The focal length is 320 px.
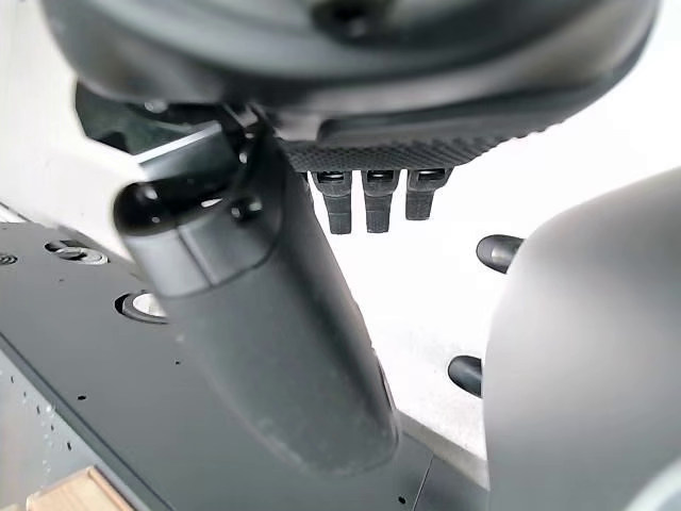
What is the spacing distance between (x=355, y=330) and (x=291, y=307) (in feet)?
0.067

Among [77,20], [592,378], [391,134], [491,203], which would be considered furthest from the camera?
[491,203]

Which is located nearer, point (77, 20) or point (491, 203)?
point (77, 20)

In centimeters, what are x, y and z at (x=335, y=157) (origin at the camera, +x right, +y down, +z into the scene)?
(-0.1, -2.8, 8.5)

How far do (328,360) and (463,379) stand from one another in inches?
23.52

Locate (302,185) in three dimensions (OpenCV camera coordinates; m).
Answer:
(-0.007, -0.016, 0.066)

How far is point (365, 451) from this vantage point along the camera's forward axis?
8.0 cm

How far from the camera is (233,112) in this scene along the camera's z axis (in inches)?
2.25

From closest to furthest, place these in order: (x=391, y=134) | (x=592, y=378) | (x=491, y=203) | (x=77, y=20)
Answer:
(x=77, y=20) < (x=391, y=134) < (x=592, y=378) < (x=491, y=203)

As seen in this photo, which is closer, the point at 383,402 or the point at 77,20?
the point at 77,20

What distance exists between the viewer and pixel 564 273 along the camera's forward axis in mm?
134

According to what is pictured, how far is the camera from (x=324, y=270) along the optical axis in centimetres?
6.6

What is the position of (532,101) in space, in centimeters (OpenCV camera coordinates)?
(3.4, -2.8, 5.6)

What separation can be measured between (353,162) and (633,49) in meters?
0.061

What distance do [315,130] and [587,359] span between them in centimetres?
11.9

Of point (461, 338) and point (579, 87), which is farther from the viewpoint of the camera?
point (461, 338)

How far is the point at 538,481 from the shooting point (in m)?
0.104

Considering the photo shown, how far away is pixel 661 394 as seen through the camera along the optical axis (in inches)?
3.59

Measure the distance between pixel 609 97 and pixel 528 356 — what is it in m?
0.555

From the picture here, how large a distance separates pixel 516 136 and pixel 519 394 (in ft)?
0.324

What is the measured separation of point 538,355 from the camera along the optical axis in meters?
0.123

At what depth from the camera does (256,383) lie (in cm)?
6.4

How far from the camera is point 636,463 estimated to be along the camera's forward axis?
0.086 meters
